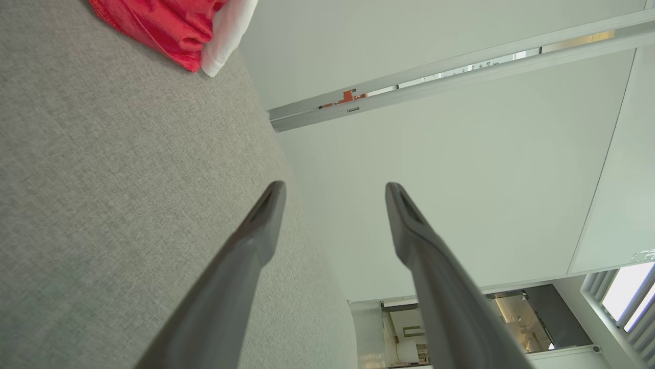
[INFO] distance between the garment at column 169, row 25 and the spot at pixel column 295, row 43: 0.512 m.
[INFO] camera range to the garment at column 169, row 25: 0.182 m.
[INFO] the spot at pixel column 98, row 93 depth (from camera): 0.148 m.
